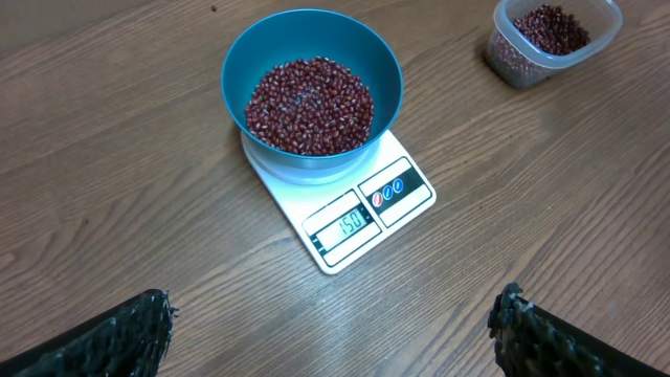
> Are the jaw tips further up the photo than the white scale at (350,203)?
No
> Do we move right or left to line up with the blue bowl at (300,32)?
Left
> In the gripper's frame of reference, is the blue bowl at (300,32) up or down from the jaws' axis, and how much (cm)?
Up: 6.3 cm
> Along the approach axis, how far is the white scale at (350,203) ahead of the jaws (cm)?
About 24.3 cm
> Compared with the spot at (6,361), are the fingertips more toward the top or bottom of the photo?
Top
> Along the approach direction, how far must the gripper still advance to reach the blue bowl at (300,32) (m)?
About 0.320 m
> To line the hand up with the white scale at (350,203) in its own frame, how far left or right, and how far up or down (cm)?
Right: 1.5 cm and down: 9.8 cm
